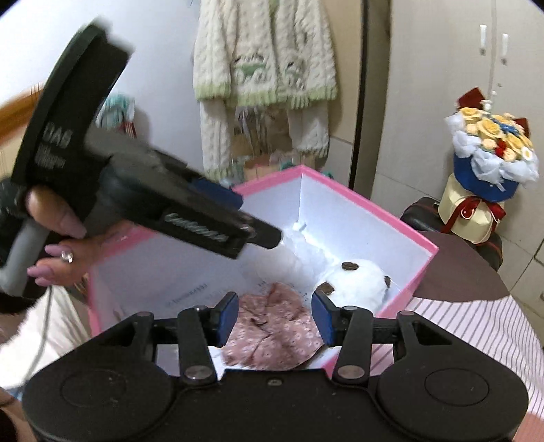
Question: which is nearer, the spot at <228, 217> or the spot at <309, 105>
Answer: The spot at <228, 217>

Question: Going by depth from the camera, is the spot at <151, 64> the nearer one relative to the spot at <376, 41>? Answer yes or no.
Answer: No

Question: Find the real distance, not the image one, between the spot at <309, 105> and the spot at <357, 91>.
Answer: 21.7 cm

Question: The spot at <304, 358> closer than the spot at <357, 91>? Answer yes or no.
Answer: Yes

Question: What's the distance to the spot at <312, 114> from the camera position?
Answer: 108.3 cm

